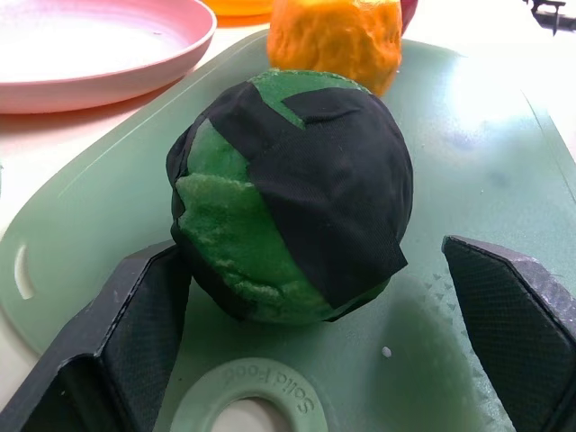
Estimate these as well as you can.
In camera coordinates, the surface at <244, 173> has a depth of 6.7 centimetres.
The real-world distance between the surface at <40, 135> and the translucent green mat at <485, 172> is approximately 20.1 centimetres.
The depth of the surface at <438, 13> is 39.3 centimetres.
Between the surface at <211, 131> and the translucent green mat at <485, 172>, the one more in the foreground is the surface at <211, 131>.
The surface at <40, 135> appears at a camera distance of 15.6 centimetres.
